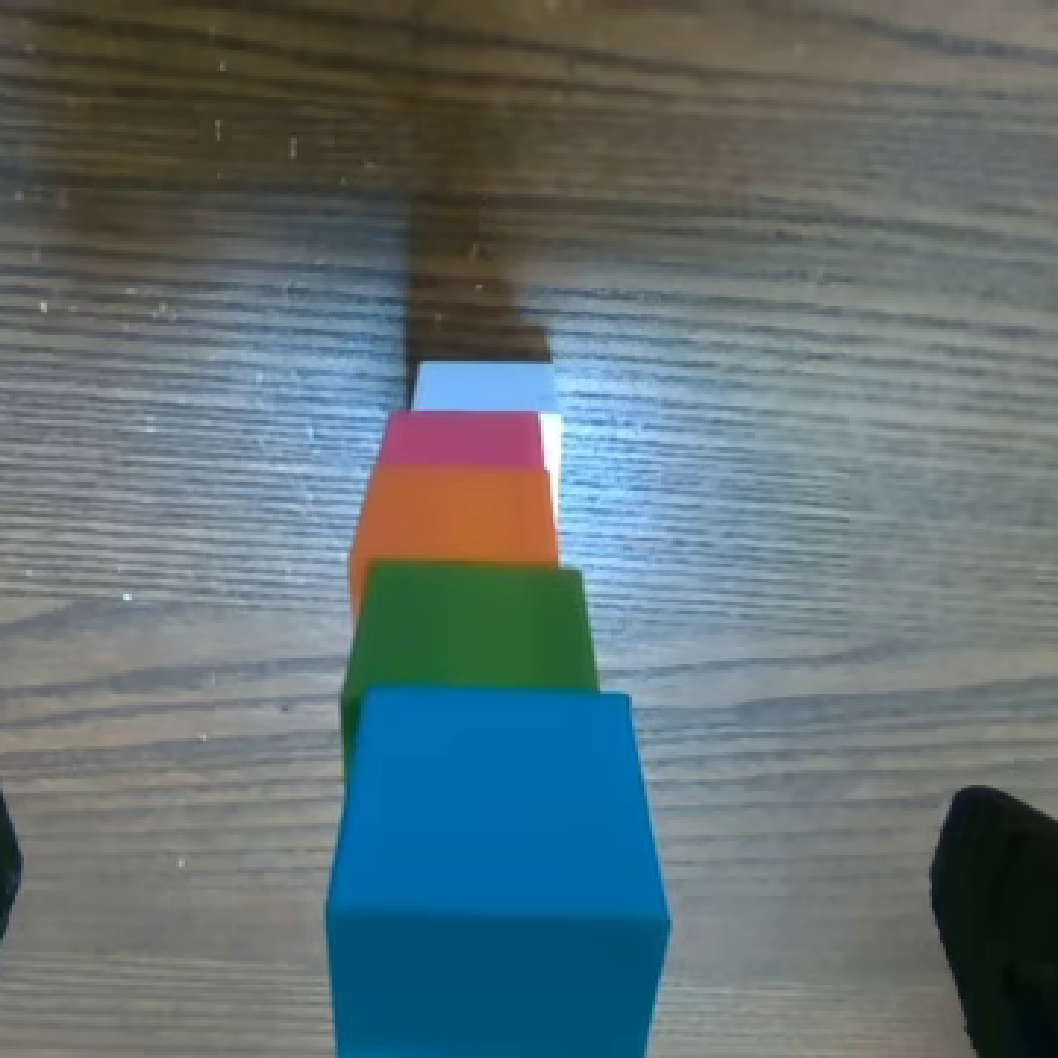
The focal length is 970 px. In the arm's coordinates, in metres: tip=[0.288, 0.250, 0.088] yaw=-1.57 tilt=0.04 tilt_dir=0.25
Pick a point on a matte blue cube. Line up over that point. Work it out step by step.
Matte blue cube: at (521, 936)
Where the gripper would land: (472, 835)
Offset right in the picture ≈ 0.004 m
Offset up in the picture ≈ 0.006 m (measured in the arm's xy plane; from this camera angle, the point appears below the landing spot)
Picture right, in the arm's axes = (cos(yaw), sin(yaw)) = (cos(-1.57), sin(-1.57)) = (0.001, -1.000)
Picture up, in the arm's axes = (-sin(yaw), cos(yaw)) = (1.000, 0.001)
Move = offset right × picture right + offset up × picture up = 0.004 × (0.001, -1.000) + 0.006 × (1.000, 0.001) = (0.006, -0.004) m
Goal = tip + move = (0.288, 0.250) + (0.006, -0.004) = (0.294, 0.246) m
Distance to move = √(0.006² + (-0.004)²) = 0.007 m
Lined up before moving (within 0.02 m)? 0.007 < 0.02, so yes
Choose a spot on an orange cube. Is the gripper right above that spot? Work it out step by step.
Orange cube: at (445, 512)
Where the gripper would land: (472, 835)
Offset right in the picture ≈ -0.005 m
Offset up in the picture ≈ 0.018 m
Picture right, in the arm's axes = (cos(yaw), sin(yaw)) = (cos(-1.57), sin(-1.57)) = (0.001, -1.000)
Picture up, in the arm's axes = (-sin(yaw), cos(yaw)) = (1.000, 0.001)
Move = offset right × picture right + offset up × picture up = -0.005 × (0.001, -1.000) + 0.018 × (1.000, 0.001) = (0.018, 0.005) m
Goal = tip + move = (0.288, 0.250) + (0.018, 0.005) = (0.306, 0.255) m
Distance to move = √(0.018² + 0.005²) = 0.019 m
Lined up (within 0.02 m)? 0.019 < 0.02, so yes
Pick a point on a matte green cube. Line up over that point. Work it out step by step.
Matte green cube: at (468, 627)
Where the gripper would land: (472, 835)
Offset right in the picture ≈ -0.001 m
Offset up in the picture ≈ 0.014 m
Picture right, in the arm's axes = (cos(yaw), sin(yaw)) = (cos(-1.57), sin(-1.57)) = (0.001, -1.000)
Picture up, in the arm's axes = (-sin(yaw), cos(yaw)) = (1.000, 0.001)
Move = offset right × picture right + offset up × picture up = -0.001 × (0.001, -1.000) + 0.014 × (1.000, 0.001) = (0.014, 0.001) m
Goal = tip + move = (0.288, 0.250) + (0.014, 0.001) = (0.302, 0.251) m
Distance to move = √(0.014² + 0.001²) = 0.014 m
Lined up before moving (within 0.02 m)? 0.014 < 0.02, so yes
